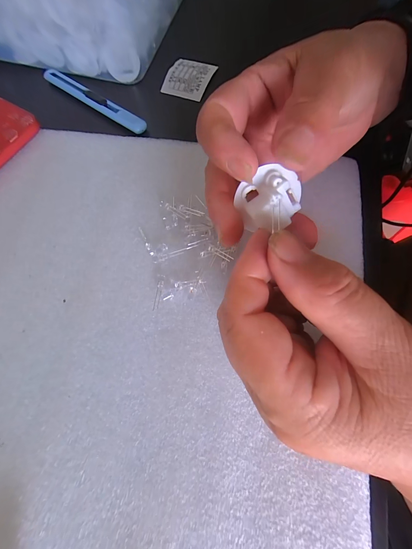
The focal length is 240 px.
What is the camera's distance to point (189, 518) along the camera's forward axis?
0.424 ft

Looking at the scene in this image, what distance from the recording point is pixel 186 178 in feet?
0.655

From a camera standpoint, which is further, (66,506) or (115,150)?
(115,150)

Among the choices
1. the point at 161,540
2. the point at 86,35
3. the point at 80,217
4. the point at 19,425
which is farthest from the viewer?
the point at 86,35

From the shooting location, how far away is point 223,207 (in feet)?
0.385

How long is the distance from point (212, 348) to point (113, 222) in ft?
0.395

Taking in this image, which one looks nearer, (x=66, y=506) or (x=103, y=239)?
(x=66, y=506)

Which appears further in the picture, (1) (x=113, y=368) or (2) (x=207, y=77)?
(2) (x=207, y=77)

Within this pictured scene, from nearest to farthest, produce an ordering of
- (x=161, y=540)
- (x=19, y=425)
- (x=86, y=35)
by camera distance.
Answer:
(x=161, y=540), (x=19, y=425), (x=86, y=35)

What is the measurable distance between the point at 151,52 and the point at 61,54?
0.088 m

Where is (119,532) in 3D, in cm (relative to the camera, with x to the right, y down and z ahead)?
(-4.6, 13.6, 12.9)

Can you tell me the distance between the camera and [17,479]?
0.457ft

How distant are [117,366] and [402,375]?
0.145 metres

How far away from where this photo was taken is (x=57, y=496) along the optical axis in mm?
135

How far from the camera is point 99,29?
21.0 cm

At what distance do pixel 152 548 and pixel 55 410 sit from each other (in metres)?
0.089

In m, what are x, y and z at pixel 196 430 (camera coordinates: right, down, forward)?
(-0.005, 0.090, 0.142)

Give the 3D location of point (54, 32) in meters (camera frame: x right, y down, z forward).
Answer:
(-0.137, -0.219, 0.222)

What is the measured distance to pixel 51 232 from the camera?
18.8cm

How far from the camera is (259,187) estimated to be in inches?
4.49

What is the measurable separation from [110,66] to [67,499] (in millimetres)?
344

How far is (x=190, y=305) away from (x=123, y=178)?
122 mm

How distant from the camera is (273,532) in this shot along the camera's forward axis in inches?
4.96
